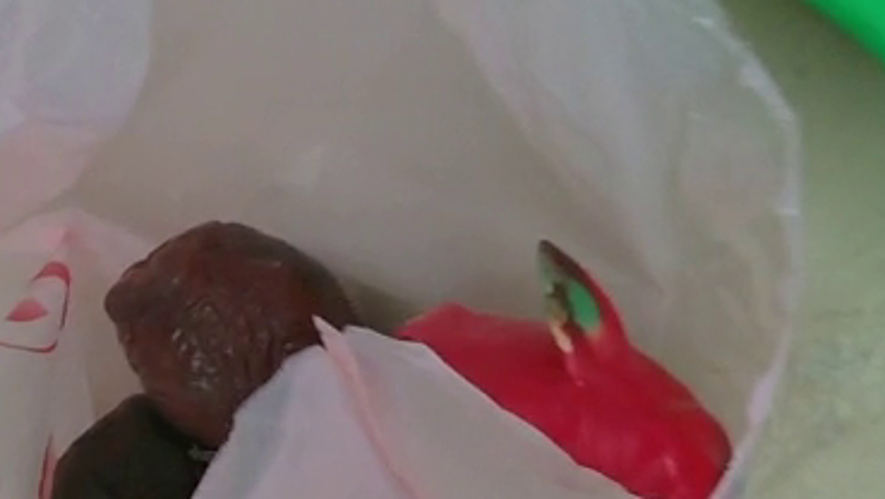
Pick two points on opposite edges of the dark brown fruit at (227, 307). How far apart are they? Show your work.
Actual size ~ 6.6 cm
Endpoints: (142, 387), (293, 247)
Apparent size = sqrt((293 - 142)**2 + (387 - 247)**2) = 206 px
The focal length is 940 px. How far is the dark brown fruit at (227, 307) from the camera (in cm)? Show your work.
Depth = focal length * actual size / apparent size = 940 * 6.6 / 206 = 30.1 cm
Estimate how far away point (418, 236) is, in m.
0.360
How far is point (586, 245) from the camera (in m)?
0.330
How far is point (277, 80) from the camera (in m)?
0.393
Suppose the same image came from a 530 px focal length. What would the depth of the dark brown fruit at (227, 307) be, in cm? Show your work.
Depth = focal length * actual size / apparent size = 530 * 6.6 / 206 = 17.0 cm
